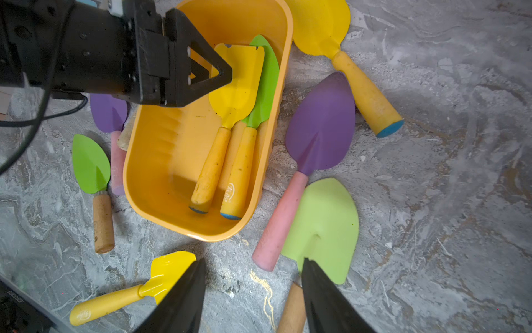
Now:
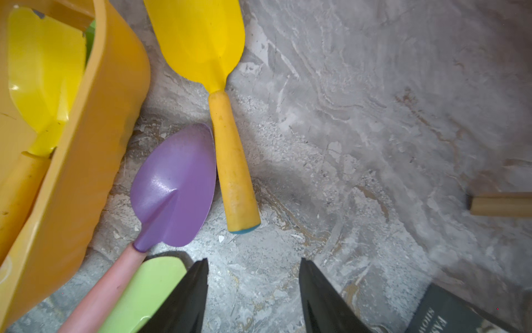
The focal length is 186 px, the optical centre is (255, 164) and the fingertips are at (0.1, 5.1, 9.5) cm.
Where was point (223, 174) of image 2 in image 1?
[362, 95]
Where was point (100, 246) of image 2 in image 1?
[268, 185]
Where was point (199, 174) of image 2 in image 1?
[338, 109]
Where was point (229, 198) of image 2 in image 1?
[375, 107]
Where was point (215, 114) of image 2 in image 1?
[343, 64]
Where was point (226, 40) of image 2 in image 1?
[332, 24]
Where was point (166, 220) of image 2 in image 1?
[317, 151]
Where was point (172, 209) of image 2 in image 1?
[320, 142]
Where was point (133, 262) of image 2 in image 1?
[303, 180]
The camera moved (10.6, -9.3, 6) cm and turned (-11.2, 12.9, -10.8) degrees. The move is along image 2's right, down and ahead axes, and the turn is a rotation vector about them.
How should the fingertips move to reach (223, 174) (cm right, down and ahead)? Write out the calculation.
Match in image 1: (362, 95)
Lens distortion: small
With the camera's turn undone = (362, 95) rotated by (11.2, -12.9, 10.8) degrees = (332, 78)
Shift in x = 332 - 223 = 109 px
Pixels from centre = 332 - 255 = 77 px
Depth = (focal length · move right - pixels from centre · move ahead) / shift = (186 · 10.6 - 77 · 6) / 109 = (1971.6 - 462) / 109 = 1509.6 / 109 = 13.8 cm
Right of the camera = (x - centre x) · depth / focal length = (223 - 255) · 13.8 / 186 = -2.4 cm
Down from the camera = (y - centre y) · depth / focal length = (174 - 164) · 13.8 / 186 = 0.7 cm
From the fingertips = (right, down, depth) - fingertips = (-2.4, 0.7, 13.8) - (0.1, 5.1, 9.5) = (-2.5, -4.4, 4.3) cm
Between the fingers? no
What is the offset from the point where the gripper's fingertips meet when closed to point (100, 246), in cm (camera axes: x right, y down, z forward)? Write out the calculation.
Match in image 1: (268, 185)
Lens distortion: small
With the camera's turn undone = (268, 185) rotated by (11.2, -12.9, 10.8) degrees = (225, 147)
Shift in x = 225 - 100 = 125 px
Pixels from centre = 225 - 255 = -30 px
Depth = (focal length · move right - pixels from centre · move ahead) / shift = (186 · 10.6 - (-30) · 6) / 125 = (1971.6 - (-180)) / 125 = 2151.6 / 125 = 17.2 cm
Right of the camera ≈ -14.3 cm
Down from the camera ≈ 7.1 cm
From the fingertips = (right, down, depth) - fingertips = (-14.3, 7.1, 17.2) - (0.1, 5.1, 9.5) = (-14.4, 2.0, 7.7) cm
Between the fingers? no
